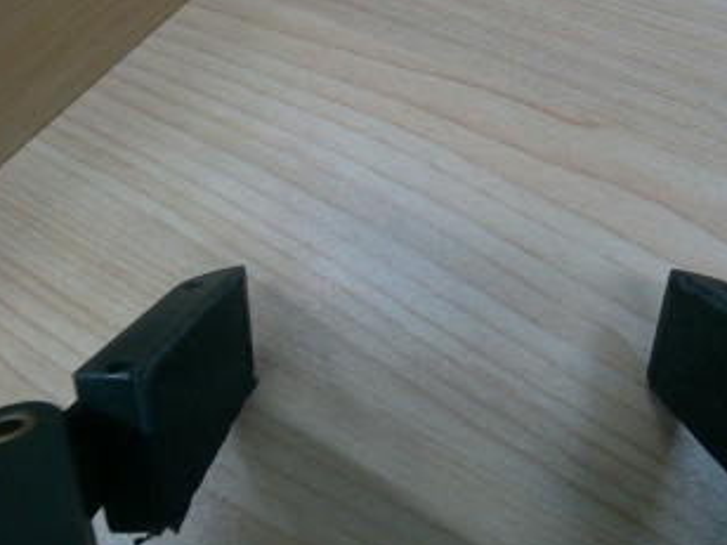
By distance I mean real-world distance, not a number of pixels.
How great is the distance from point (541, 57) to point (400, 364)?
0.099m

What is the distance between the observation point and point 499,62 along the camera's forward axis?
0.474 feet

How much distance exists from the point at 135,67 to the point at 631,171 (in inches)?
5.57

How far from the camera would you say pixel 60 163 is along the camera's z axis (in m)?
0.140

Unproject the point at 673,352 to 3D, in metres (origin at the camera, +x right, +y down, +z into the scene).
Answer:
(0.052, 0.013, 0.082)

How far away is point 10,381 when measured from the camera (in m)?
0.113

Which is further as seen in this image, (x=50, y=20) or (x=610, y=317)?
(x=50, y=20)

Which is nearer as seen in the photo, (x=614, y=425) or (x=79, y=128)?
(x=614, y=425)

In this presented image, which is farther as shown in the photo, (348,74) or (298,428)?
(348,74)

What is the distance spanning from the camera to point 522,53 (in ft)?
0.477

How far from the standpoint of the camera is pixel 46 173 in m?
0.139

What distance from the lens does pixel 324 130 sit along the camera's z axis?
5.40 inches

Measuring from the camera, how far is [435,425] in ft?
0.326

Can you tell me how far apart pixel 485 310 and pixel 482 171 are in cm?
3.8

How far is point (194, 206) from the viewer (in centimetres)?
12.9

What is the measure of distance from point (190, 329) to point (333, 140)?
78 mm

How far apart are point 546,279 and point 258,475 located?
72 millimetres

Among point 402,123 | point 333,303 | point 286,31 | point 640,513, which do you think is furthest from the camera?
point 286,31

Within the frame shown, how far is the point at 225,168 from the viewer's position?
134mm

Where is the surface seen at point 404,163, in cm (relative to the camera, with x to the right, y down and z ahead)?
(1.1, -2.7, 13.0)

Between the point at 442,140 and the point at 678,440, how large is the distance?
87 mm

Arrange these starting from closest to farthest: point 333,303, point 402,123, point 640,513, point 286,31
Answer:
point 640,513
point 333,303
point 402,123
point 286,31

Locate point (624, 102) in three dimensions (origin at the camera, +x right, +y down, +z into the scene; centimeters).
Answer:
(7.1, -4.6, 13.3)
